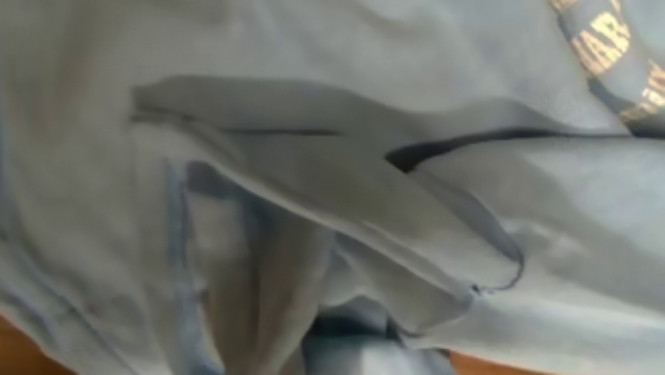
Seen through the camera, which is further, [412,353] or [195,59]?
[412,353]

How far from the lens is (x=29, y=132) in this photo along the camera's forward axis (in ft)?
0.58

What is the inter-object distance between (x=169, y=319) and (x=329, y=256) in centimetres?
6.1

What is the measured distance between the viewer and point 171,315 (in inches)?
7.87

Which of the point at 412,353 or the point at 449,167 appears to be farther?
the point at 412,353

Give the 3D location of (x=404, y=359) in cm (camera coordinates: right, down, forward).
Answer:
(2.1, 5.1, 19.5)

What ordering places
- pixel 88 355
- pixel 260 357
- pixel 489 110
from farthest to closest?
1. pixel 88 355
2. pixel 489 110
3. pixel 260 357

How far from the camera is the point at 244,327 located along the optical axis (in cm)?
17.5

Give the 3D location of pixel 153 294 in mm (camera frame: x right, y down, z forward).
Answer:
(-55, 33, 199)

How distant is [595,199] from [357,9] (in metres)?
0.08

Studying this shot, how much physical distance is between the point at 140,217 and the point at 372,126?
0.234ft

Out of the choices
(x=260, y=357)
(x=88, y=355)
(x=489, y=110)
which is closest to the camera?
(x=260, y=357)

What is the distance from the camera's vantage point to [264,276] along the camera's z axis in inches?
6.96

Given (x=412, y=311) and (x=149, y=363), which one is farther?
(x=149, y=363)

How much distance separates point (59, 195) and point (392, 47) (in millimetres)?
101

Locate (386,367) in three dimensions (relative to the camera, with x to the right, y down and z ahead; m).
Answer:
(0.016, 0.053, 0.192)

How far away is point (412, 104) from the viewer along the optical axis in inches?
7.02

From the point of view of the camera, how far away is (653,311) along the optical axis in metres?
0.17

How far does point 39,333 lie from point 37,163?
55 millimetres

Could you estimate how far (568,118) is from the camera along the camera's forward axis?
17.6 cm

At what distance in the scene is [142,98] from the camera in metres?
0.17

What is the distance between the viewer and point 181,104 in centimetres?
17.6

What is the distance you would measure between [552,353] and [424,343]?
4.0cm
